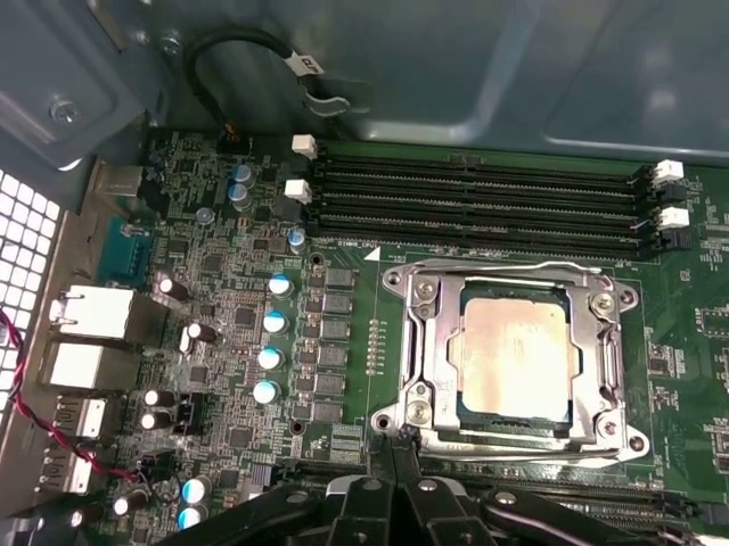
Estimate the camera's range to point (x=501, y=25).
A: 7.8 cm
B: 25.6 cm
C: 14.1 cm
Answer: C
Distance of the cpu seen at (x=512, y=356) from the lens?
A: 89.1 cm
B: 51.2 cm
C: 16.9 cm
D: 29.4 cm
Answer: C
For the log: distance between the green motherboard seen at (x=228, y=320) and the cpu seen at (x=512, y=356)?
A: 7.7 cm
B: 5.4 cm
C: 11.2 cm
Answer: C
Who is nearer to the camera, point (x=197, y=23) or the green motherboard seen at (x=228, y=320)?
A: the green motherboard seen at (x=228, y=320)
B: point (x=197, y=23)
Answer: B
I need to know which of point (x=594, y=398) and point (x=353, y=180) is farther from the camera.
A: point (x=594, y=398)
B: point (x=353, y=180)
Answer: B
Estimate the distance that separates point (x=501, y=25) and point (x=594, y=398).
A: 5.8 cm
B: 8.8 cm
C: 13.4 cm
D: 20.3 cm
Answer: C
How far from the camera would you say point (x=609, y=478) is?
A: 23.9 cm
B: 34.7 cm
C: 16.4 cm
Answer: C
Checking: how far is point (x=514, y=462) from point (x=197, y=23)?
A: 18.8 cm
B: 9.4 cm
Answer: A
